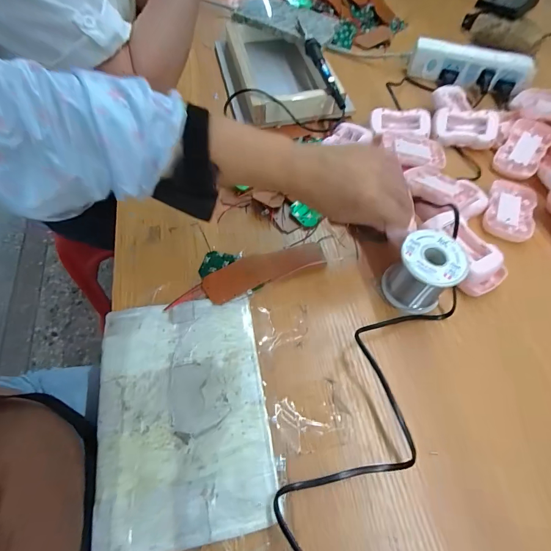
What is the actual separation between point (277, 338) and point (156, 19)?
48.2cm

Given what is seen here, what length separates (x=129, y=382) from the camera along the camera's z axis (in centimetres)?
30.8

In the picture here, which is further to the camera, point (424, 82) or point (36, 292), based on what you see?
point (36, 292)

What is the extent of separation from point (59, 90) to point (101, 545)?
326 millimetres

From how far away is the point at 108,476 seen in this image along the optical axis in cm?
27.3

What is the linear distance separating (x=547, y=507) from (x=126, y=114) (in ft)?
1.581

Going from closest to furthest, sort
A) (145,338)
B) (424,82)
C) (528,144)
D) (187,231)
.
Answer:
1. (145,338)
2. (187,231)
3. (528,144)
4. (424,82)

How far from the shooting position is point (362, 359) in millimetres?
336

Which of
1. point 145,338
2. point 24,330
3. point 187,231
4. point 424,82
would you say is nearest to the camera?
point 145,338

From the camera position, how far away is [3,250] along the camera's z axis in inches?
48.70

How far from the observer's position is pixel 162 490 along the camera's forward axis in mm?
268

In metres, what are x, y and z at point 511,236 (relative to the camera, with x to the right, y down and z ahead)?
(0.281, -0.047, 0.411)

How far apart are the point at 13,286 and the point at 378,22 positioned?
1.338m

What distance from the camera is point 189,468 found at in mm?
276

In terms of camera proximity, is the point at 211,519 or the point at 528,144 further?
the point at 528,144

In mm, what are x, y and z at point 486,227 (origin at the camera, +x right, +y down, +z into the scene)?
(259, -59, 424)

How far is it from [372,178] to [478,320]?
0.200m

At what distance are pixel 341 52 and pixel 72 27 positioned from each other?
457mm

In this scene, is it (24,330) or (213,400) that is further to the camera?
(24,330)

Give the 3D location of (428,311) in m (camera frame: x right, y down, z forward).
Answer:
(0.161, 0.038, 0.364)

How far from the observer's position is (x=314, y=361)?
0.332 meters

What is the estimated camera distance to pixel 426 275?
0.316 m

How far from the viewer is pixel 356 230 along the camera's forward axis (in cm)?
41.9
